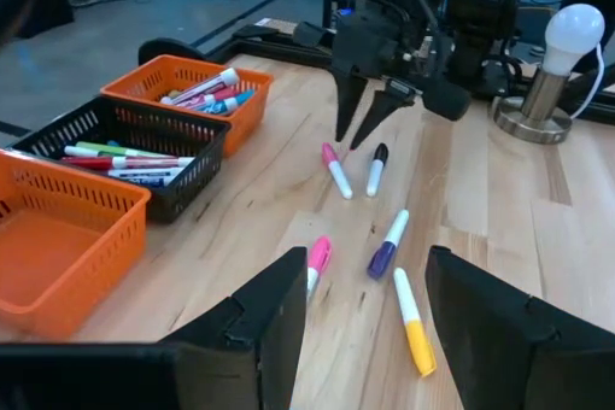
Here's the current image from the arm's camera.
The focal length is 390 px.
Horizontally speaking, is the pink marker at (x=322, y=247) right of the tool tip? no
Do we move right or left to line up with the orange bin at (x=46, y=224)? left
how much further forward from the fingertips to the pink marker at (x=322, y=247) 8 in
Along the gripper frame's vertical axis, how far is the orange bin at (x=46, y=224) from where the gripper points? 3 in down
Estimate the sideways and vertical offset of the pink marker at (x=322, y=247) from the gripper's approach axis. 1 in to the left, then 4 in down
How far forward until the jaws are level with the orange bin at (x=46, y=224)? 8 in
